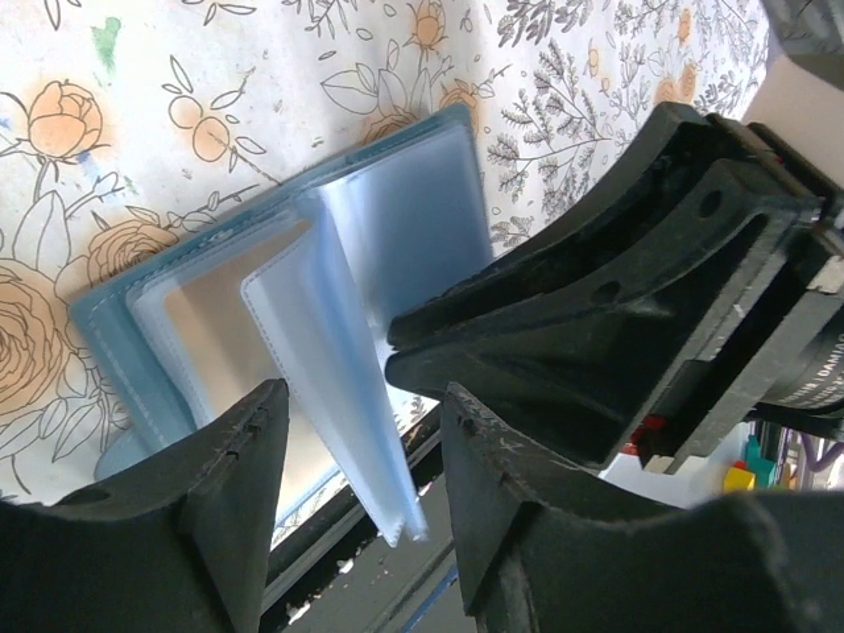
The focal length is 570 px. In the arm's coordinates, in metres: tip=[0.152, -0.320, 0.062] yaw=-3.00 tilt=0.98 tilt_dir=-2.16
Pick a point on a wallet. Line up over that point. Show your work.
Wallet: pixel (267, 300)
Spot straight below the gripper: (352, 391)
Gap right in the image ≈ -0.022 m
Gap up in the image ≈ 0.026 m
Image right, in the arm's axes = (cos(yaw), sin(yaw)) = (cos(-3.00), sin(-3.00)) = (-0.990, -0.141)
Image up, in the arm's axes = (-sin(yaw), cos(yaw)) = (0.141, -0.990)
Move = gap right × image right + gap up × image up = -0.022 × (-0.990, -0.141) + 0.026 × (0.141, -0.990) = (0.025, -0.023) m
Target = tip + move = (0.152, -0.320) + (0.025, -0.023) = (0.177, -0.343) m
Length of the move = √(0.025² + (-0.023)²) = 0.034 m
Lined up before moving (within 0.02 m)? 0.034 ≥ 0.02, so no
